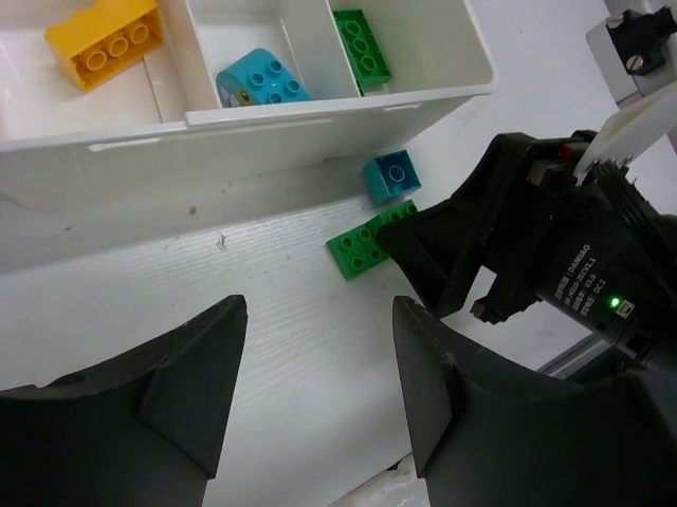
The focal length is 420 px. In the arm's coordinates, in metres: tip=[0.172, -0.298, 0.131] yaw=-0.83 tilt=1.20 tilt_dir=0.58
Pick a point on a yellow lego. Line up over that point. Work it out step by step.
Yellow lego: at (104, 37)
Where the gripper would land: (256, 336)
Error right in the image ≈ -0.102 m
Error up in the image ≈ 0.161 m
Image right, in the arm's axes = (cos(yaw), sin(yaw)) = (cos(-0.83), sin(-0.83)) = (0.675, -0.738)
Image up, in the arm's axes = (-sin(yaw), cos(yaw)) = (0.738, 0.675)
Move = error right * image right + error up * image up = -0.102 * (0.675, -0.738) + 0.161 * (0.738, 0.675) = (0.050, 0.184) m
New position = tip + move = (0.172, -0.298) + (0.050, 0.184) = (0.222, -0.114) m
Length of the move = sqrt(0.050^2 + 0.184^2) = 0.191 m
Lined up before the move (within 0.02 m)? 0.191 >= 0.02, so no
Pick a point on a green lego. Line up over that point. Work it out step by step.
Green lego: at (355, 250)
Where the gripper would land: (256, 336)
Error right in the image ≈ 0.065 m
Error up in the image ≈ 0.061 m
Image right, in the arm's axes = (cos(yaw), sin(yaw)) = (cos(-0.83), sin(-0.83)) = (0.675, -0.738)
Image up, in the arm's axes = (-sin(yaw), cos(yaw)) = (0.738, 0.675)
Move = error right * image right + error up * image up = 0.065 * (0.675, -0.738) + 0.061 * (0.738, 0.675) = (0.089, -0.007) m
New position = tip + move = (0.172, -0.298) + (0.089, -0.007) = (0.261, -0.305) m
Length of the move = sqrt(0.089^2 + (-0.007)^2) = 0.089 m
Lined up before the move (within 0.02 m)? 0.089 >= 0.02, so no
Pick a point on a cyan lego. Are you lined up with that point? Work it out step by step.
Cyan lego: at (391, 174)
Where the gripper would land: (256, 336)
Error right in the image ≈ 0.095 m
Error up in the image ≈ 0.123 m
Image right, in the arm's axes = (cos(yaw), sin(yaw)) = (cos(-0.83), sin(-0.83)) = (0.675, -0.738)
Image up, in the arm's axes = (-sin(yaw), cos(yaw)) = (0.738, 0.675)
Move = error right * image right + error up * image up = 0.095 * (0.675, -0.738) + 0.123 * (0.738, 0.675) = (0.155, 0.013) m
New position = tip + move = (0.172, -0.298) + (0.155, 0.013) = (0.327, -0.285) m
Length of the move = sqrt(0.155^2 + 0.013^2) = 0.156 m
Lined up (within 0.02 m)? 0.156 >= 0.02, so no
